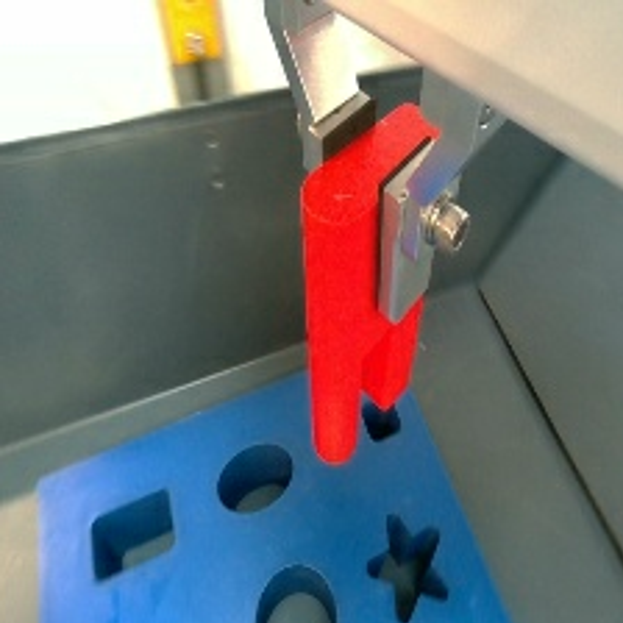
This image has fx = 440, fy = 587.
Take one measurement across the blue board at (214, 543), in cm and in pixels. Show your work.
Actual span ≈ 23.9 cm
Edge pixels: (43, 543), (474, 543)
Span in the image = 474 - 43 = 431 px
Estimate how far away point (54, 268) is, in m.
0.261
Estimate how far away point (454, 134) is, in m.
0.101
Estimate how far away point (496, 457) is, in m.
0.333
